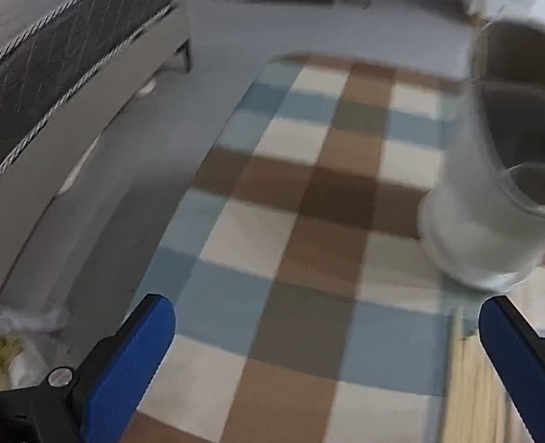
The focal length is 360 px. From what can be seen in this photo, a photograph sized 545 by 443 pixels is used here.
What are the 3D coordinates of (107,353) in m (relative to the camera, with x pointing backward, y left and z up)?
(-0.081, 0.043, -0.034)

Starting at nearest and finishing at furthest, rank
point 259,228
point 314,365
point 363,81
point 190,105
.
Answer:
point 314,365 < point 259,228 < point 363,81 < point 190,105

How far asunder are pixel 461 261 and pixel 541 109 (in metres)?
0.12

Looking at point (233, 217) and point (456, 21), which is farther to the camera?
point (456, 21)

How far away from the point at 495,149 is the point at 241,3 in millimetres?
1748

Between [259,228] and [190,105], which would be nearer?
[259,228]

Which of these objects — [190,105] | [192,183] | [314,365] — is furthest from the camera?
[190,105]

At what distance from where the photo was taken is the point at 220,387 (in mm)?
215

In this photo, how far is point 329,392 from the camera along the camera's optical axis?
0.690ft

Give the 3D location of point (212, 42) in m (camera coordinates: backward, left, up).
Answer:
(-1.264, 0.251, 0.683)

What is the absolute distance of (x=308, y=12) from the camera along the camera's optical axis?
57.68 inches

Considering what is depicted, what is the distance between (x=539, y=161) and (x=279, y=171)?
22.4cm

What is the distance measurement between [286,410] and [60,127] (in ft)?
2.17

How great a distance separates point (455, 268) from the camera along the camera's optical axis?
0.24m

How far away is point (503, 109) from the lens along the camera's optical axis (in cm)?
18.1

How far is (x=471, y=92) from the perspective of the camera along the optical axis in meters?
0.17

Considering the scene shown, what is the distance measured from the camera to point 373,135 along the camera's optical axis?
36.4 centimetres

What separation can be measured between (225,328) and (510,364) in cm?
19.3

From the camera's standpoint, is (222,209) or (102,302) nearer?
(222,209)

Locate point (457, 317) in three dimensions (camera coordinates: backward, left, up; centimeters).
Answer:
(-23.3, -13.3, -7.3)

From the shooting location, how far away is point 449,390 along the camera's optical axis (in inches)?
7.89

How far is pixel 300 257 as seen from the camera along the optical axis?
0.28 m

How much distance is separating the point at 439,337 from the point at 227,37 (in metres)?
1.38
